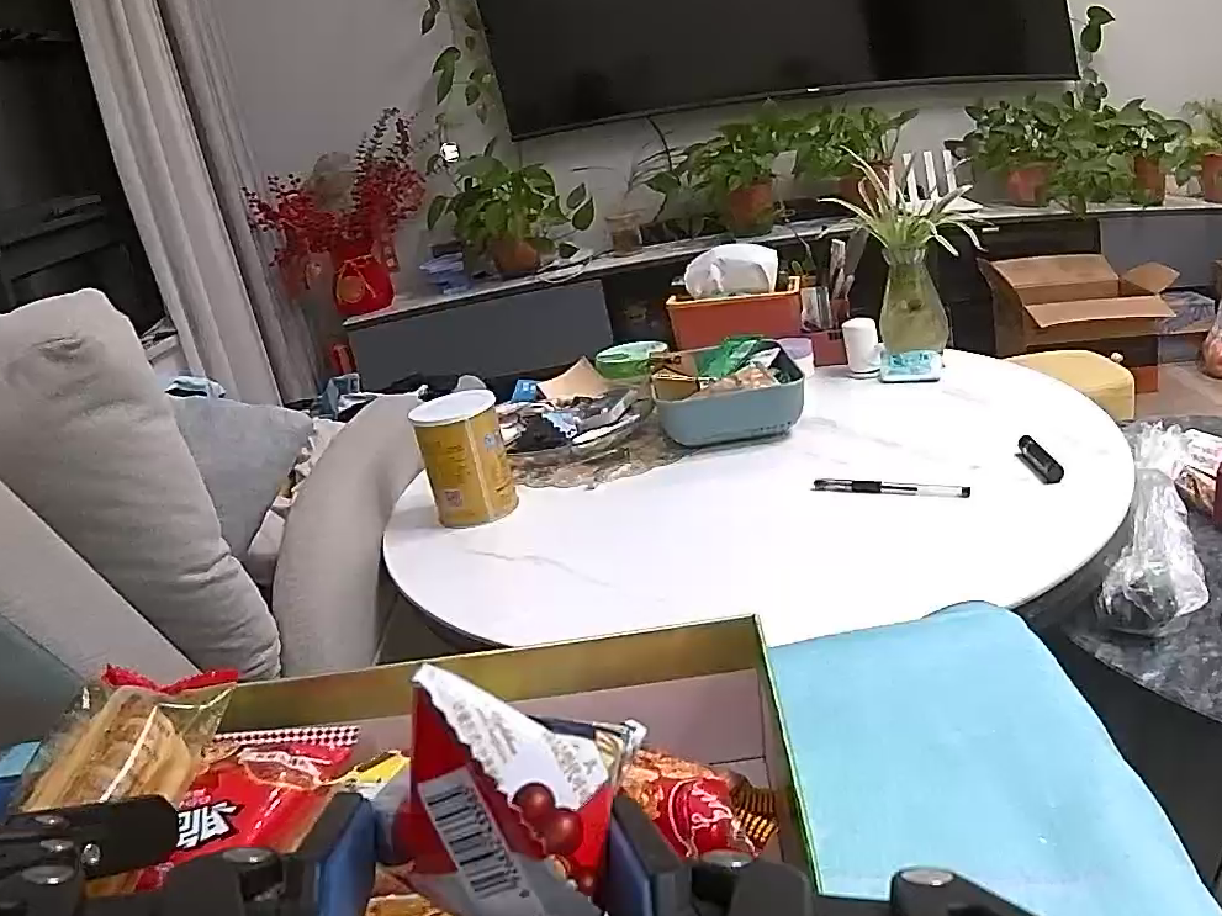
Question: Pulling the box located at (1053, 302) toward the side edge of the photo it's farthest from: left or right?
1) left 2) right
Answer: 1

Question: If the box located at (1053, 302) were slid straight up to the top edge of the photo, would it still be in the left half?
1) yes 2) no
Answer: 2

